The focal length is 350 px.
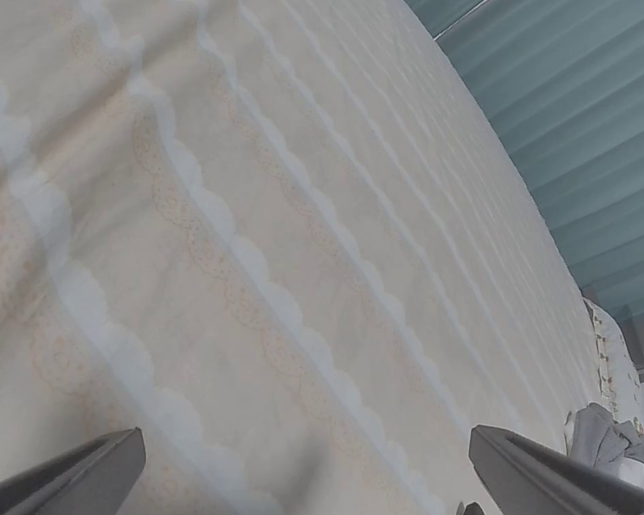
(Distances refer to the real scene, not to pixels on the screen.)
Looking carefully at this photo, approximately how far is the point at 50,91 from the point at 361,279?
199 mm

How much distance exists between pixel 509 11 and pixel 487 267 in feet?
4.475

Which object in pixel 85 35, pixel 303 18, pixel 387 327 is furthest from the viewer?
pixel 303 18

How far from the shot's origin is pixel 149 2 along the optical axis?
18.5 cm

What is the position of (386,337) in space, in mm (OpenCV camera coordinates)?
(42, 51, 226)

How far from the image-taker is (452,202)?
0.419m

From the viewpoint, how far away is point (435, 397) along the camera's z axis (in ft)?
0.786

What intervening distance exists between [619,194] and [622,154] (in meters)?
0.174

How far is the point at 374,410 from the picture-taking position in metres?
0.194

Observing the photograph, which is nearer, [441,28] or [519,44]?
[519,44]

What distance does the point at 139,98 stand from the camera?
6.15 inches

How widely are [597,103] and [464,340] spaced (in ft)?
4.859

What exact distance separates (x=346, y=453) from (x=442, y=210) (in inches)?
11.42

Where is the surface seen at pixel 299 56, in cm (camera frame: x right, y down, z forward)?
(-1.9, -18.2, 29.5)

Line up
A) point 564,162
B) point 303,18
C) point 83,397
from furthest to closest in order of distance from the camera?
point 564,162 → point 303,18 → point 83,397

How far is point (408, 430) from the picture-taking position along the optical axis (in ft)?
0.680

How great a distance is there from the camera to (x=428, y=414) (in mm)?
228

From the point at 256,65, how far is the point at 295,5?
6.81 inches

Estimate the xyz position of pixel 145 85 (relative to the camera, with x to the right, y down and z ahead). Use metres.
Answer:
(-0.091, -0.090, 0.161)

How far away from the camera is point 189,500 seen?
0.352ft

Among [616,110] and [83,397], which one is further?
[616,110]

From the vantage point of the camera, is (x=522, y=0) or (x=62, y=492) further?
(x=522, y=0)

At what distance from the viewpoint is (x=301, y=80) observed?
278 millimetres
